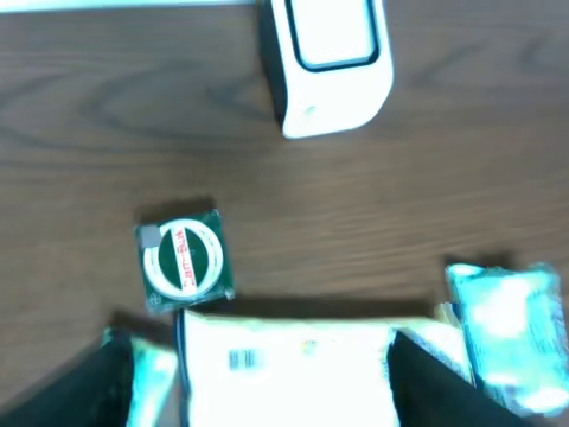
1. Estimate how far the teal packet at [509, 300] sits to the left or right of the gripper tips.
19.7 cm right
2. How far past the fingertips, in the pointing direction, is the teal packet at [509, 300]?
16.8 cm
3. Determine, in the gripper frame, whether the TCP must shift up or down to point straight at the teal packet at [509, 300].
down
